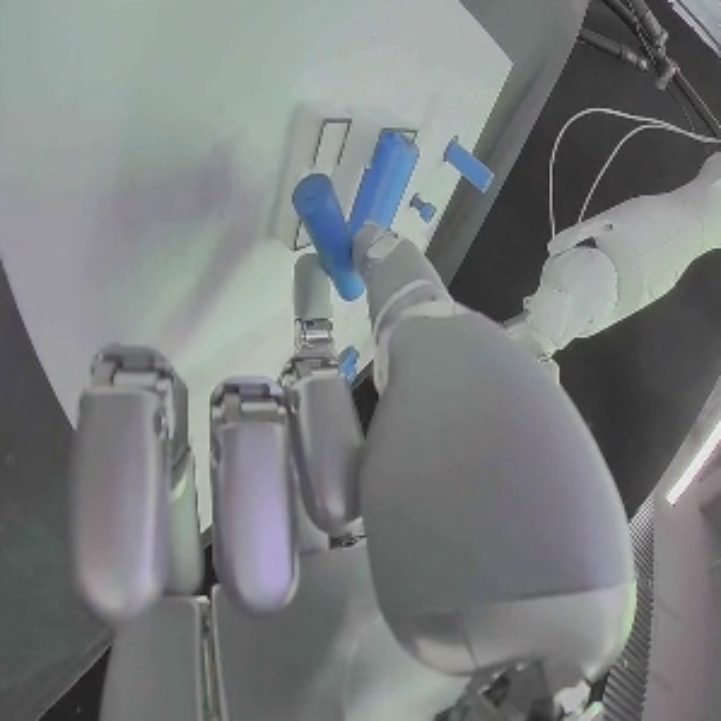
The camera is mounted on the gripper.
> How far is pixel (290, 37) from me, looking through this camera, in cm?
9.1 centimeters
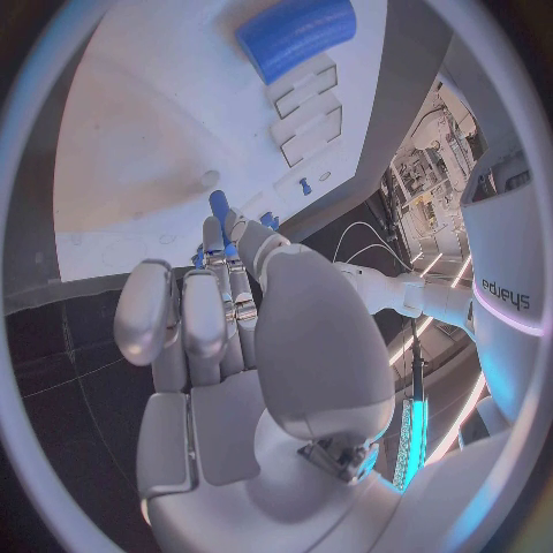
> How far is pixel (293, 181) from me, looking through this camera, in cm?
21.8 centimeters
